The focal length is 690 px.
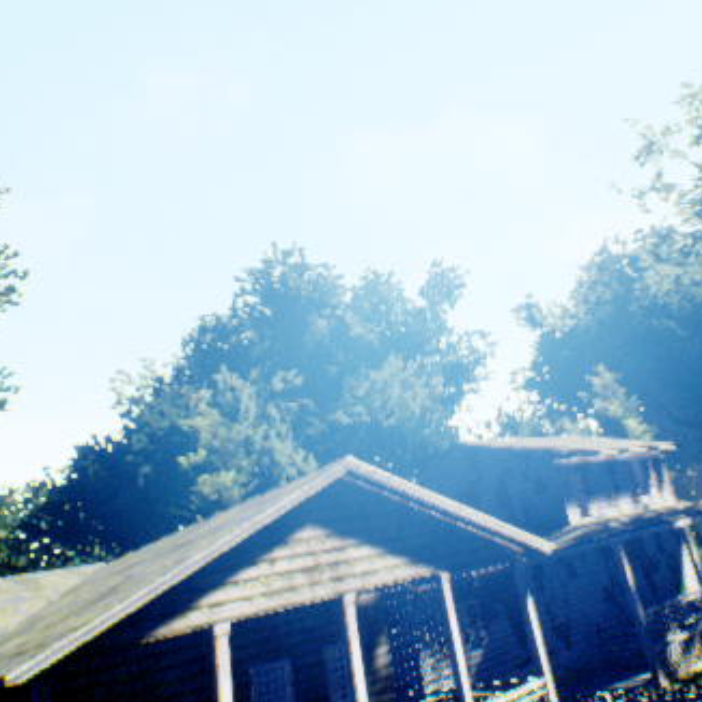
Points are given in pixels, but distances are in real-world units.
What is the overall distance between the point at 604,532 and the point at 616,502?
997 cm

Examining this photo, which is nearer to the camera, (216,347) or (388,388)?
(388,388)

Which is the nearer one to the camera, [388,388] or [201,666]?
[201,666]

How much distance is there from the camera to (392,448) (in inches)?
2059

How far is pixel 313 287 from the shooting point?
51396 millimetres

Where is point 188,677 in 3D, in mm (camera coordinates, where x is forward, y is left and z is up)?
(15387, 2990, -6137)

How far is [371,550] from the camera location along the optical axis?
14146 mm

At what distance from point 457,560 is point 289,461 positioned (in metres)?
28.7

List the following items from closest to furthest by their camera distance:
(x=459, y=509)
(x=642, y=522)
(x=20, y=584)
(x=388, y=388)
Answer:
(x=459, y=509), (x=20, y=584), (x=642, y=522), (x=388, y=388)

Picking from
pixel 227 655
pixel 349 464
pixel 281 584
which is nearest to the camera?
pixel 227 655

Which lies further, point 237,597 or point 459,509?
point 459,509

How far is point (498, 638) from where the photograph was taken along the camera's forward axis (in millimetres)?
25839

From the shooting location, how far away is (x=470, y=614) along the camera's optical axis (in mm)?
25828

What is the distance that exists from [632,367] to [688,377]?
23.0 feet

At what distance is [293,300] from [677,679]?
118 ft

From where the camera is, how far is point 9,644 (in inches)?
499

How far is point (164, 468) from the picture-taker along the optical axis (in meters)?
44.9

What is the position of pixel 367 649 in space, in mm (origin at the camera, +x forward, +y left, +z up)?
(19435, -600, -7397)

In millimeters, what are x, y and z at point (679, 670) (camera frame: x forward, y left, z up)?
(23392, -10770, -10161)

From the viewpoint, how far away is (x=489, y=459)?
34305mm

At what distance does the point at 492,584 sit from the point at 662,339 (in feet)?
181

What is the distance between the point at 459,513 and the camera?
1519 centimetres

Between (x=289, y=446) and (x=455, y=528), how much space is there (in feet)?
93.0
